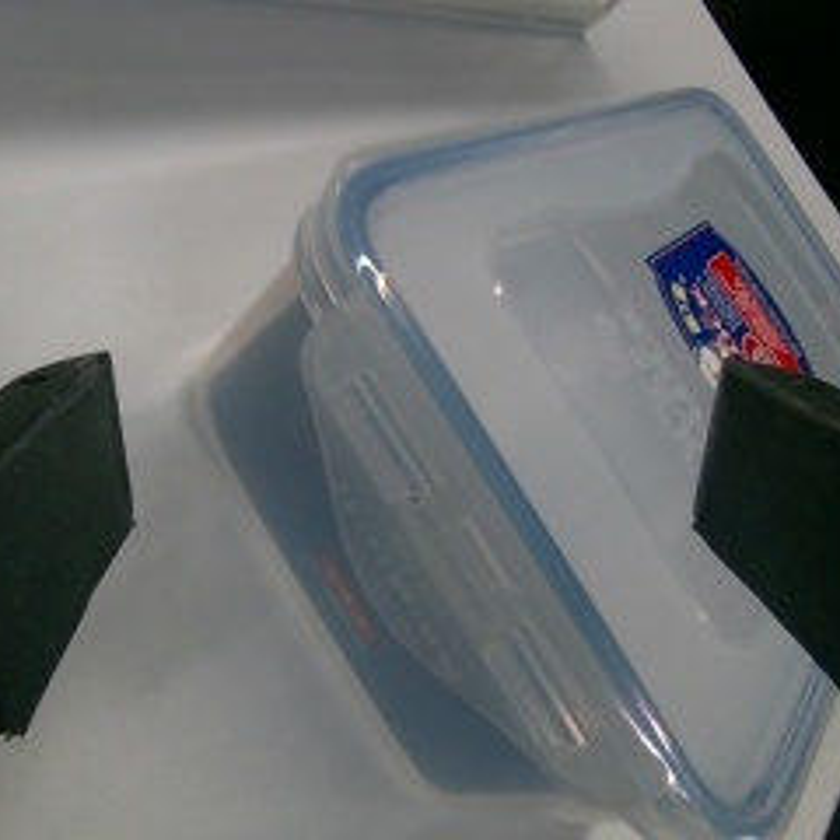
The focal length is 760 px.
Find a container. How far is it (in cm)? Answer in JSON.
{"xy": [460, 383], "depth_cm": 11.1}
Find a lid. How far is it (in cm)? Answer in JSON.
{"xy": [582, 253], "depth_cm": 14.3}
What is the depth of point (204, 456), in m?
0.160
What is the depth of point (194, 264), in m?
0.180
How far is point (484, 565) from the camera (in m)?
0.109
